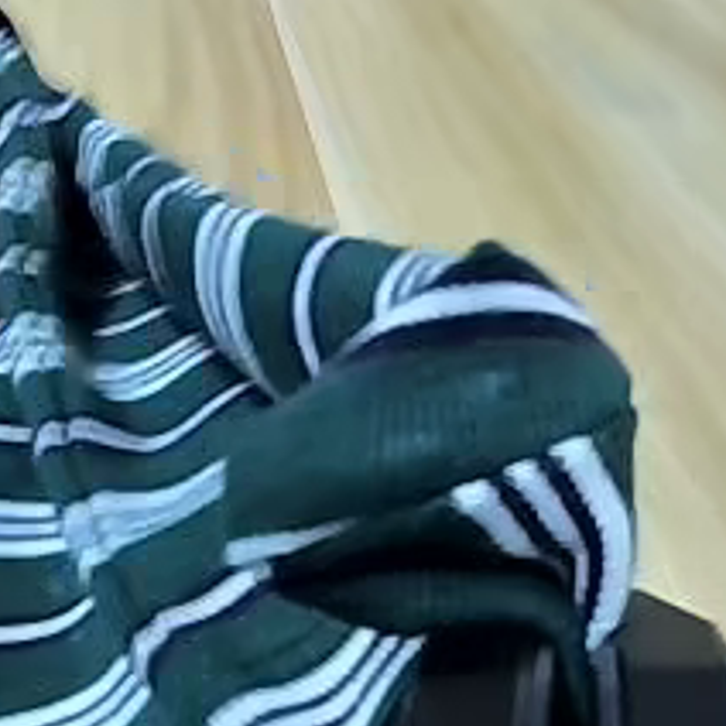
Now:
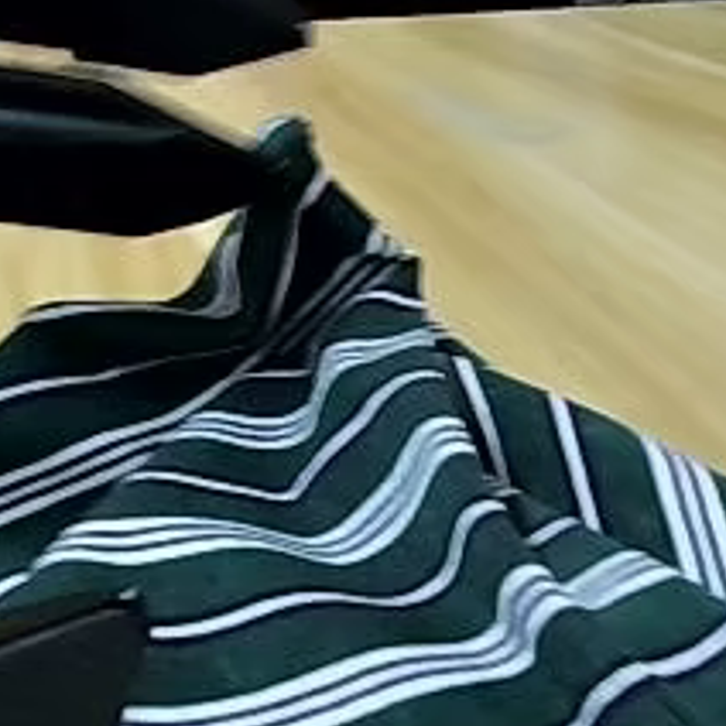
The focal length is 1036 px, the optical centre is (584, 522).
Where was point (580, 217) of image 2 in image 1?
[657, 196]
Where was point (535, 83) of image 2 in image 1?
[650, 44]
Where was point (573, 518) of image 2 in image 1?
moved
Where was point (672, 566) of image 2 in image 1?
moved
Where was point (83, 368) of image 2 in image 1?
moved
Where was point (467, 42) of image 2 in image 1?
out of view
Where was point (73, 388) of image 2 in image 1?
moved
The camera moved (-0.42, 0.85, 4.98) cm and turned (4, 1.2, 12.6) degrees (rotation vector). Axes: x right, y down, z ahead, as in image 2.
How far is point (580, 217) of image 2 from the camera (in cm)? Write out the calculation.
Match in image 1: (657, 196)
Lens distortion: small
Without the rotation = (657, 196) rotated by (-4, -1.2, -12.6) degrees = (571, 268)
Parallax in y = 268 - 217 = 51 px
Pixels from centre = 268 - 522 = -254 px
Depth = (focal length * move down - pixels from centre * move ahead) / parallax = (1036 * 0.85 - (-254) * 4.98) / 51 = (880.6 - (-1264.92)) / 51 = 2145.52 / 51 = 42.1 cm
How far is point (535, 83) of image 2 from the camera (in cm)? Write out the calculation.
Match in image 1: (650, 44)
Lens distortion: small
Without the rotation = (650, 44) rotated by (-4, -1.2, -12.6) degrees = (532, 128)
Parallax in y = 128 - 83 = 45 px
Pixels from centre = 128 - 522 = -394 px
Depth = (focal length * move down - pixels from centre * move ahead) / parallax = (1036 * 0.85 - (-394) * 4.98) / 45 = (880.6 - (-1962.12)) / 45 = 2842.72 / 45 = 63.2 cm
